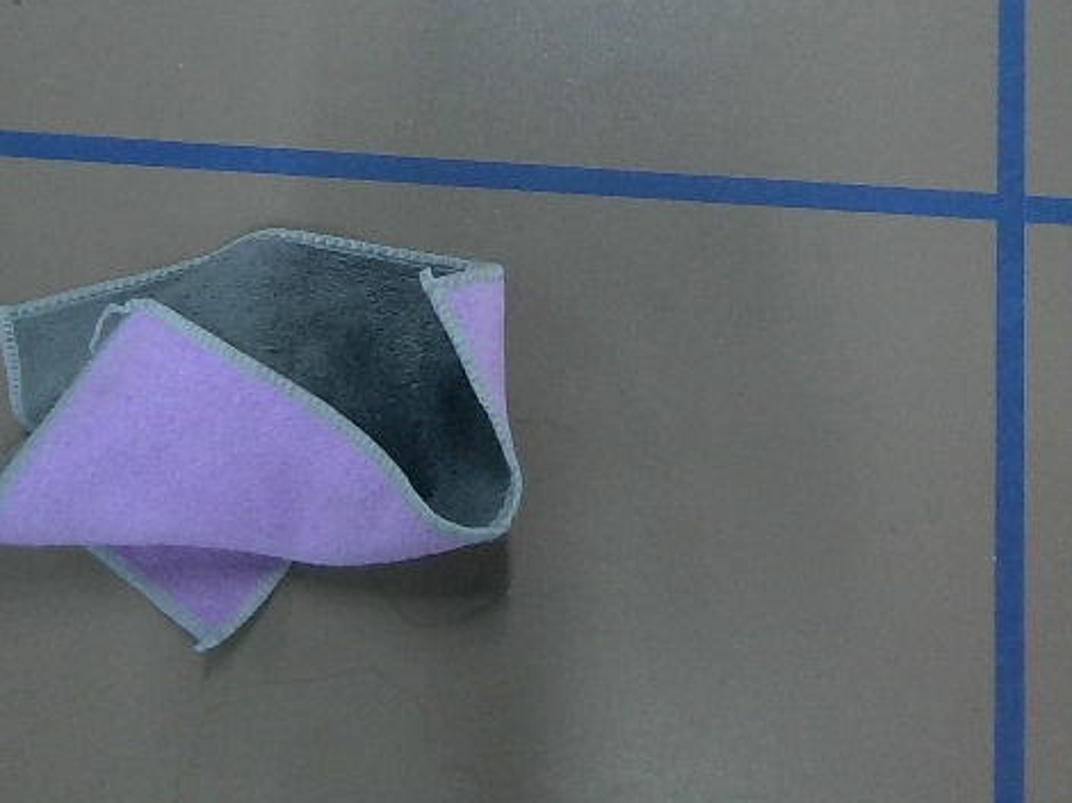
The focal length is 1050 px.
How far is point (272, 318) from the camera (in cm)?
35.7
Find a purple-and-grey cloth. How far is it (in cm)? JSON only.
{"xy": [254, 407], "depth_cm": 33.9}
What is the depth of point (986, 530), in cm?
36.6
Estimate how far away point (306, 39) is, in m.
0.405
